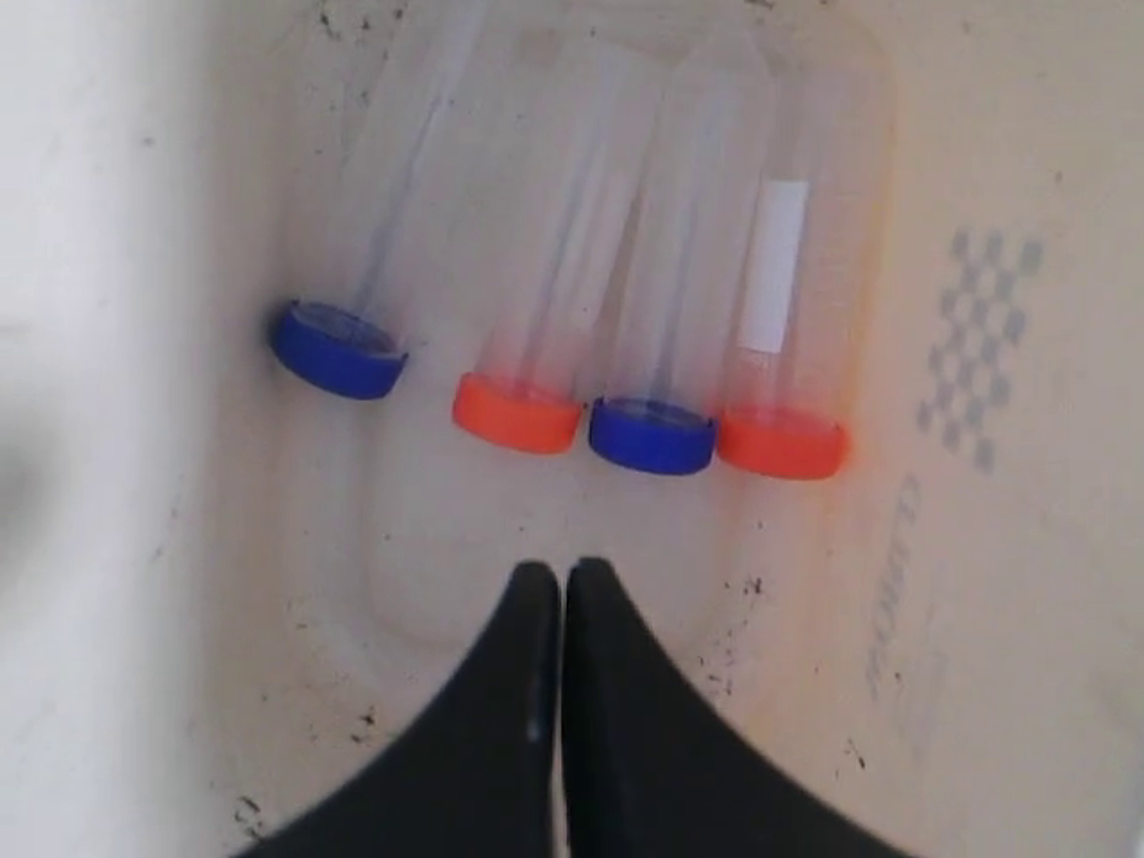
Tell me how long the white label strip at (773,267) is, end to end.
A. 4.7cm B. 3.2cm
A. 4.7cm

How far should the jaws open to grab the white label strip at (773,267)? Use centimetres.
1.3cm

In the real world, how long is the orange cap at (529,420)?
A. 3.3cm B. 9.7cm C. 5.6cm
A. 3.3cm

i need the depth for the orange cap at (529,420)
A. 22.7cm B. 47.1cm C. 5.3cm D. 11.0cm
A. 22.7cm

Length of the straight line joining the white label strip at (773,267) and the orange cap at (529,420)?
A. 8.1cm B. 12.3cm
A. 8.1cm

